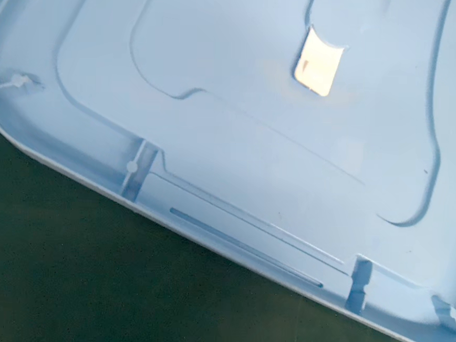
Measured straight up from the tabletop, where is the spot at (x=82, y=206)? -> 0 millimetres.
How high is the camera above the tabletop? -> 140 millimetres.
